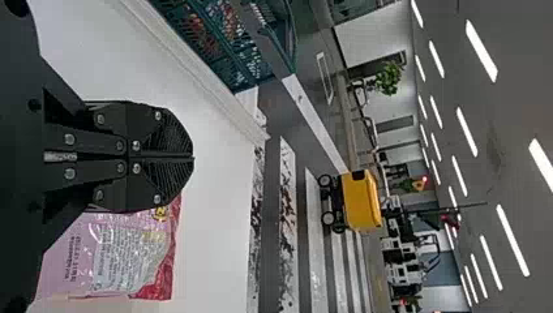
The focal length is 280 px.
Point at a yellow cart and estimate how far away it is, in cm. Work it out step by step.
Position in the image: (350, 189)
Edges: (345, 173), (352, 229)
Apparent span = sqrt((352 - 345)**2 + (229 - 173)**2) = 56 px
Real span ~ 72.2 cm
Depth = focal length * real span / apparent span = 280 * 72.2 / 56 = 361.0 cm
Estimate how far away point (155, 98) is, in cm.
42.5
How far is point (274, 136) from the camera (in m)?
2.846
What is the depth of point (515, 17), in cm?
345.4
